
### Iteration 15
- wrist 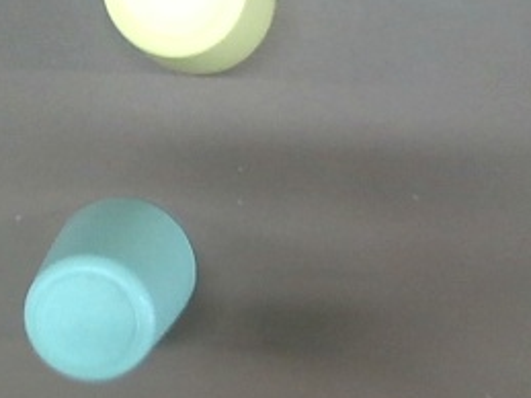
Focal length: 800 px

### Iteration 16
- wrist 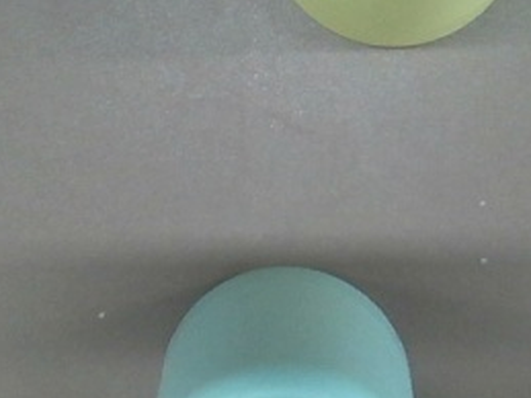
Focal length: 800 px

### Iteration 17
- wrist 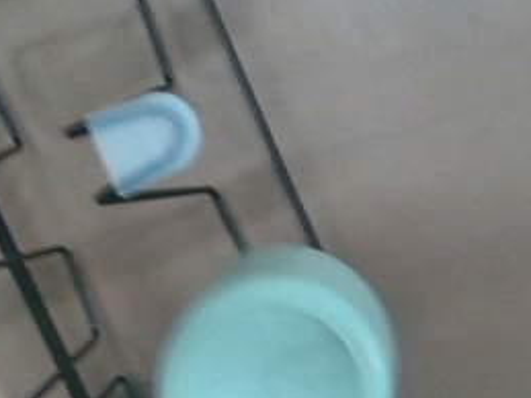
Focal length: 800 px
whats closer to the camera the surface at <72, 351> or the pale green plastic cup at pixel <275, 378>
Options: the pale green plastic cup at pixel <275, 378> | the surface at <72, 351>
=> the pale green plastic cup at pixel <275, 378>
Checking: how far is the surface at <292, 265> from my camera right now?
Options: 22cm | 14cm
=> 22cm
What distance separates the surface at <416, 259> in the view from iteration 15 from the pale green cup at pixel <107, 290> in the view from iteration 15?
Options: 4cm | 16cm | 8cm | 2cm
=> 16cm
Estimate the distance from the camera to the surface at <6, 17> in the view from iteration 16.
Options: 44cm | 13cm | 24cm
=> 24cm
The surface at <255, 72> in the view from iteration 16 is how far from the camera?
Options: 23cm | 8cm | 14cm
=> 23cm
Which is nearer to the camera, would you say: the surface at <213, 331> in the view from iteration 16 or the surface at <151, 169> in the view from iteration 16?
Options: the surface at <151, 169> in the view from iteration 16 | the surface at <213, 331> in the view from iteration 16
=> the surface at <213, 331> in the view from iteration 16
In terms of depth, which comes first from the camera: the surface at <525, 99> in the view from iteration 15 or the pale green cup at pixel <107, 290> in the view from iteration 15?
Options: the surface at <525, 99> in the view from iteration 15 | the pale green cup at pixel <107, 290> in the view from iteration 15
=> the pale green cup at pixel <107, 290> in the view from iteration 15
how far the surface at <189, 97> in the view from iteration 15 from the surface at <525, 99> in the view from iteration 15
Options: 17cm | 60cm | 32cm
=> 17cm
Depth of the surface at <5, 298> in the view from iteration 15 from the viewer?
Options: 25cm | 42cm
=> 42cm
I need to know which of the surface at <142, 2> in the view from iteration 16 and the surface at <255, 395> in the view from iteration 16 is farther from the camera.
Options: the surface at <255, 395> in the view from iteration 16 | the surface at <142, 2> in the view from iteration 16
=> the surface at <142, 2> in the view from iteration 16
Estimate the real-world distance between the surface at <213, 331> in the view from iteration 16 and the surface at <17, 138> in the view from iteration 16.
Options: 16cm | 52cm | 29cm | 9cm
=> 9cm
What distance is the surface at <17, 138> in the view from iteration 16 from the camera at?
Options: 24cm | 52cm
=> 24cm
